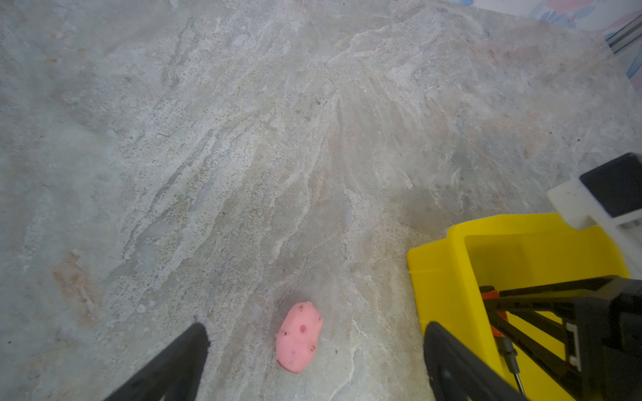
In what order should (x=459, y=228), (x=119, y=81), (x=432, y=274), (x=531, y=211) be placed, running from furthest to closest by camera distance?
1. (x=531, y=211)
2. (x=119, y=81)
3. (x=432, y=274)
4. (x=459, y=228)

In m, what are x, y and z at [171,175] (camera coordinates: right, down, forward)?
(-0.130, -0.025, 0.202)

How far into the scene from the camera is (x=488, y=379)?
2.52 inches

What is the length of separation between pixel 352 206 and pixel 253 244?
10.4 cm

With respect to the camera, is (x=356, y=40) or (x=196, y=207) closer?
(x=196, y=207)

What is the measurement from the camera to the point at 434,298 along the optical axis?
19.2 centimetres

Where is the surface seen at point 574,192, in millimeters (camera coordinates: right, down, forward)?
(175, -8, 152)

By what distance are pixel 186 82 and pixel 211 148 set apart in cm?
7.6

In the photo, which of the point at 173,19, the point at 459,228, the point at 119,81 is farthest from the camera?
the point at 173,19

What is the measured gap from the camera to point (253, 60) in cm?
25.8

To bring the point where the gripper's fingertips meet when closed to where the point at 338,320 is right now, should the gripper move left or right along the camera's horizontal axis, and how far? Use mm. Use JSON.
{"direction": "right", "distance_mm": 21}

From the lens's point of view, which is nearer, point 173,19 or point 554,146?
point 173,19

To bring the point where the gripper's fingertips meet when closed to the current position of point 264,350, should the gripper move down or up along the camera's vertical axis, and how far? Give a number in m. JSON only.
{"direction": "down", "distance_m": 0.058}

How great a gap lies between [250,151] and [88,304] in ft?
0.547

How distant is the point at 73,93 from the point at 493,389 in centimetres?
33.5

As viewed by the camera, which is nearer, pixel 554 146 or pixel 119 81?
pixel 119 81

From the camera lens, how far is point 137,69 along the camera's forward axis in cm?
22.3

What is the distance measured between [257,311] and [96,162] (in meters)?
0.181

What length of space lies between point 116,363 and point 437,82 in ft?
1.448

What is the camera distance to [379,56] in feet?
1.006

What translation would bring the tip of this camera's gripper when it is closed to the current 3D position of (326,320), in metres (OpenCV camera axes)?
(0.009, 0.044, 0.103)

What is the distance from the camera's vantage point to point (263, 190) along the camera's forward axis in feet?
0.712

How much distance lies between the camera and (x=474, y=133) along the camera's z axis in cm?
30.7

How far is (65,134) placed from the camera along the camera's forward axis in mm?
192

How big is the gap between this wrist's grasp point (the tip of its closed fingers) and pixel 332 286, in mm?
115

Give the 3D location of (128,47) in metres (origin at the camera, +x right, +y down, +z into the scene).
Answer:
(-0.191, -0.150, 0.228)

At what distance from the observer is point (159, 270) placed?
0.588 ft
